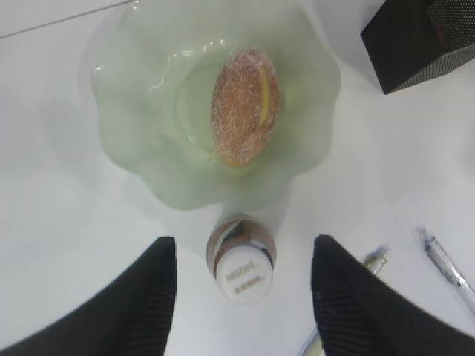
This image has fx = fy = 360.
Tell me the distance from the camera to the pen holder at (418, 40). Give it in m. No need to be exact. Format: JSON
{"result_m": 0.30}

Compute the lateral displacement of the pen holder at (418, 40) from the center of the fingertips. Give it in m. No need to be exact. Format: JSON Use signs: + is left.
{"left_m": -0.14}

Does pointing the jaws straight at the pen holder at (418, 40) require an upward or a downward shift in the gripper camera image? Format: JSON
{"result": "up"}

